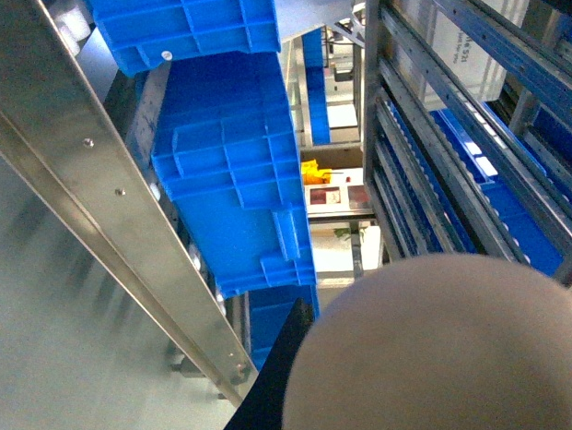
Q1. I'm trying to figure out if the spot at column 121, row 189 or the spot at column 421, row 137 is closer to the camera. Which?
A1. spot at column 121, row 189

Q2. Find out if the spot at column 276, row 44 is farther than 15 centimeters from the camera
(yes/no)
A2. yes

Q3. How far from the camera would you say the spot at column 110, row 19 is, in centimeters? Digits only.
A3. 33.4

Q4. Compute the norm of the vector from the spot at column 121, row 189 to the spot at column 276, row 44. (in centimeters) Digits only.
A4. 21.2

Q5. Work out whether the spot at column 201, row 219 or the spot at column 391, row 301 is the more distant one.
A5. spot at column 201, row 219

